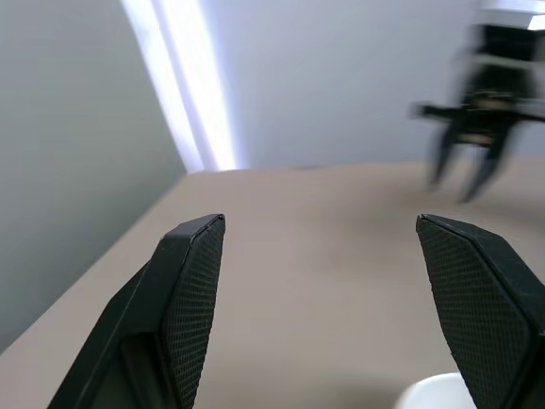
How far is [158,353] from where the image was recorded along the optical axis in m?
0.06

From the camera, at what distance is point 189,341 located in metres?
0.07

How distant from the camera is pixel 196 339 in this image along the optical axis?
7.6 centimetres

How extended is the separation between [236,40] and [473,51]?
2.167 feet

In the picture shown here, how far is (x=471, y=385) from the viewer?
0.07 metres

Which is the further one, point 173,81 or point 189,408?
point 173,81

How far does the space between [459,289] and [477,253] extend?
11 millimetres

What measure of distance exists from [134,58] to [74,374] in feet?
2.94

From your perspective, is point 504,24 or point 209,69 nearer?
point 504,24

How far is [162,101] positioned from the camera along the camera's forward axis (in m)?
0.90

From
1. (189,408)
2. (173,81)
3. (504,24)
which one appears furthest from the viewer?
(173,81)

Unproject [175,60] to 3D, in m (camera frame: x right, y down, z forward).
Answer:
(-0.230, -0.343, 0.880)

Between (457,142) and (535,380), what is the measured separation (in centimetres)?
31.5

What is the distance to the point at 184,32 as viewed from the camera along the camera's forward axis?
87.8 cm

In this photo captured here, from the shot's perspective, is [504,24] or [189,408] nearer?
[189,408]

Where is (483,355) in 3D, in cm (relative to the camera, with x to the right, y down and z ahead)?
(4.0, 2.9, 7.0)

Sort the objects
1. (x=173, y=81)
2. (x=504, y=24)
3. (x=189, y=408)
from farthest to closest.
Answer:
1. (x=173, y=81)
2. (x=504, y=24)
3. (x=189, y=408)

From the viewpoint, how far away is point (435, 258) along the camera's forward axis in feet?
0.31

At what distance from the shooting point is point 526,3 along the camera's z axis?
0.26 metres

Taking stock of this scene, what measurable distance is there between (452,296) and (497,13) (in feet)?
0.94

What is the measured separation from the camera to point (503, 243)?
74 millimetres

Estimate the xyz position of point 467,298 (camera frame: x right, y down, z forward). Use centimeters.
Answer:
(4.0, 1.9, 7.6)

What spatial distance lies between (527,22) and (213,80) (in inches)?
29.63
